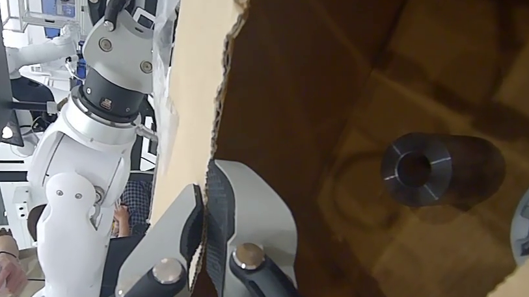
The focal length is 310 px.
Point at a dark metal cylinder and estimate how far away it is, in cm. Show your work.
Position in the image: (436, 167)
Edges: (381, 167), (505, 175)
Size in pixels = √((505 − 381)² + (175 − 167)²) = 124 px
True size ≈ 6.3 cm
Distance from the camera = focal length × true size ÷ size in pixels = 310 × 6.3 ÷ 124 = 15.8 cm
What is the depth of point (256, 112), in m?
0.221
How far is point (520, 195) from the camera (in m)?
0.153
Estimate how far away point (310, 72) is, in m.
0.219
